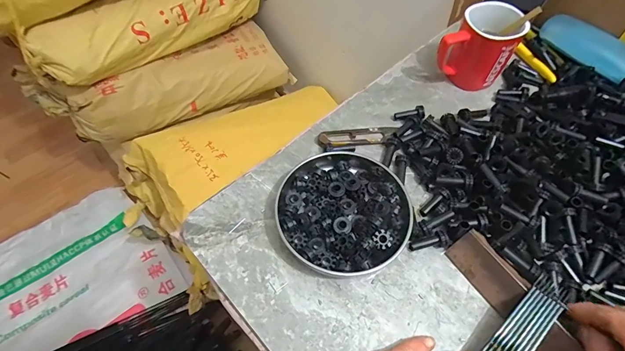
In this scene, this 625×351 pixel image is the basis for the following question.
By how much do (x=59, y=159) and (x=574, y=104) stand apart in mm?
1783

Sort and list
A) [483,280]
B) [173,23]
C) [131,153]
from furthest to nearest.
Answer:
1. [131,153]
2. [173,23]
3. [483,280]

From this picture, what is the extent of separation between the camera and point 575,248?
0.36 meters

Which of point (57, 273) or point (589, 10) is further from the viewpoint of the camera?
point (57, 273)

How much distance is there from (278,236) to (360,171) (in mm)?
121

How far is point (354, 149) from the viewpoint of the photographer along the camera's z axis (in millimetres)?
434

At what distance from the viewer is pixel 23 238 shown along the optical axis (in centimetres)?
126.3

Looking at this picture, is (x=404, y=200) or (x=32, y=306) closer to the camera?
(x=404, y=200)

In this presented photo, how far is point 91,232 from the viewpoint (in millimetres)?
1277

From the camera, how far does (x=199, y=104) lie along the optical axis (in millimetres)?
1065

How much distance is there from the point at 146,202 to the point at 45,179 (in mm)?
601

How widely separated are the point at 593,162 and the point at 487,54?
0.18m

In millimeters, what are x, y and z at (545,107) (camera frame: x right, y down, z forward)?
(300, -88, 450)

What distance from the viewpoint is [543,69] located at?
0.51m

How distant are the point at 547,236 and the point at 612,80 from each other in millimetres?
254

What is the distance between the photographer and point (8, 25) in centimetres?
75.1

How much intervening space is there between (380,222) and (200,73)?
2.783ft

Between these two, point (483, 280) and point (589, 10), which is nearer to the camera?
point (483, 280)

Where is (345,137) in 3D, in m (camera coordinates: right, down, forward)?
(0.042, -0.048, 0.445)

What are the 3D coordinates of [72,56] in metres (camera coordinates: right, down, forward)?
(-0.536, -0.267, 0.781)

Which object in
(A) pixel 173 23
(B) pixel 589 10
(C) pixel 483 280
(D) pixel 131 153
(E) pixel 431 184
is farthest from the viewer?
(D) pixel 131 153

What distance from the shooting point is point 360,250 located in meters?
0.34

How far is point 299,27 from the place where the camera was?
1393 mm
